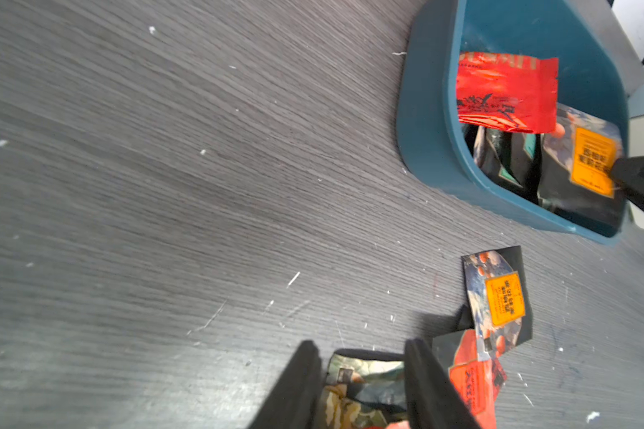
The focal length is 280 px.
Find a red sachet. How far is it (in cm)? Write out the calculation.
Pixel: (507, 87)
Endpoints: (504, 130), (509, 54)
Size in the image = sqrt((509 - 504)**2 + (130 - 54)**2) = 76 px
True size ~ 5.2 cm
Depth = focal length * true size / size in the image = 280 * 5.2 / 76 = 19.2 cm
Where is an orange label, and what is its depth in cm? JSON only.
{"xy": [504, 290], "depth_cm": 25.0}
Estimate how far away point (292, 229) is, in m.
0.164
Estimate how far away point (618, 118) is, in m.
0.276
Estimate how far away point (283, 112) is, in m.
0.166
